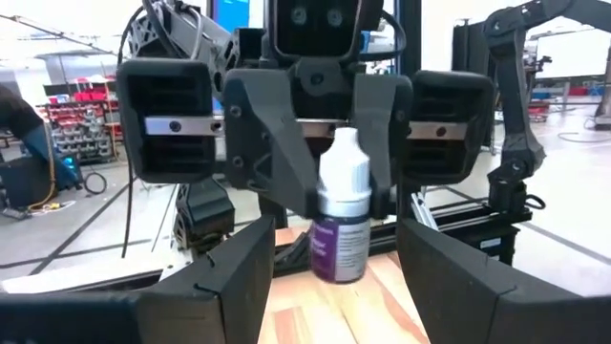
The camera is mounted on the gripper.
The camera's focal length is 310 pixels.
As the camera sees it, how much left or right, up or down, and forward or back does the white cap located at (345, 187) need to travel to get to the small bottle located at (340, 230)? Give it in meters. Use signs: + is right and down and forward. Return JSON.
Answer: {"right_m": -0.001, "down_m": 0.013, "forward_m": 0.001}
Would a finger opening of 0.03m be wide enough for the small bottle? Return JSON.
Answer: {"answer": true}
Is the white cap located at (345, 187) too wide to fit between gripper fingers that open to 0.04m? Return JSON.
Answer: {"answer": false}
